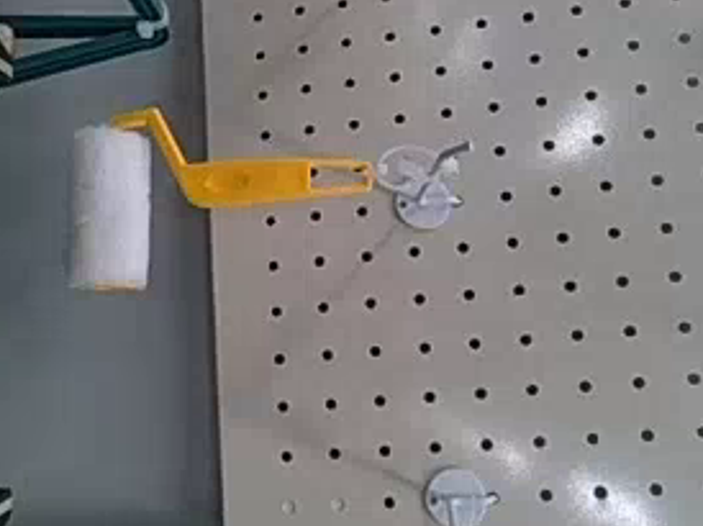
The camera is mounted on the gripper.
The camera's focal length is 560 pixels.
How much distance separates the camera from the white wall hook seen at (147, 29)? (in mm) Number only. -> 287
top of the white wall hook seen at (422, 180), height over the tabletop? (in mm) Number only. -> 108
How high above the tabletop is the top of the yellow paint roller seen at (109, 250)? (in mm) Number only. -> 124
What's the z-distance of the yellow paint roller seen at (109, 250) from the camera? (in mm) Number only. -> 271
